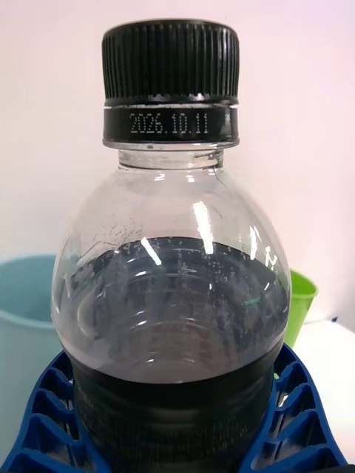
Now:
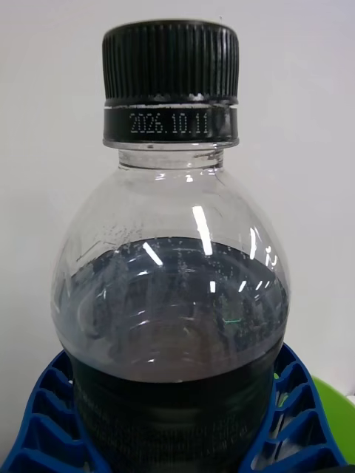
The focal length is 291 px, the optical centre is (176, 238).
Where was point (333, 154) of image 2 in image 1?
[302, 117]
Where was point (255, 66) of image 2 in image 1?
[247, 56]
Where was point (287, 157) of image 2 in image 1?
[268, 117]
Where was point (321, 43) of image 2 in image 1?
[292, 41]
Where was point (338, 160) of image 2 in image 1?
[306, 122]
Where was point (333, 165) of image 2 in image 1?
[302, 126]
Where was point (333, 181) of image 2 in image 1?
[302, 137]
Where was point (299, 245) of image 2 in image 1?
[277, 181]
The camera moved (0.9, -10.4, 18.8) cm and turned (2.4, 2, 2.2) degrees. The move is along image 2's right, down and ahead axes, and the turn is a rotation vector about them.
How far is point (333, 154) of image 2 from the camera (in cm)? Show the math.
Match in image 1: (302, 117)
Lens distortion: small
Corrected for the turn = (302, 117) rotated by (-2.4, -2, -2.2) degrees = (284, 128)
Shift in x = 284 − 333 = -49 px
Pixels from centre = 284 − 176 = 108 px
Depth = (focal length × move right − pixels from centre × move ahead) ÷ shift = (291 × 0.9 − 108 × 18.8) ÷ (-49) = (261.9 − 2030.4) ÷ (-49) = -1768.5 ÷ (-49) = 36.1 cm
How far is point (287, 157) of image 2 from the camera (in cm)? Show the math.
Match in image 1: (268, 117)
Lens distortion: small
Corrected for the turn = (268, 117) rotated by (-2.4, -2, -2.2) degrees = (251, 129)
Shift in x = 251 − 287 = -36 px
Pixels from centre = 251 − 176 = 75 px
Depth = (focal length × move right − pixels from centre × move ahead) ÷ shift = (291 × 0.9 − 75 × 18.8) ÷ (-36) = (261.9 − 1410) ÷ (-36) = -1148.1 ÷ (-36) = 31.9 cm
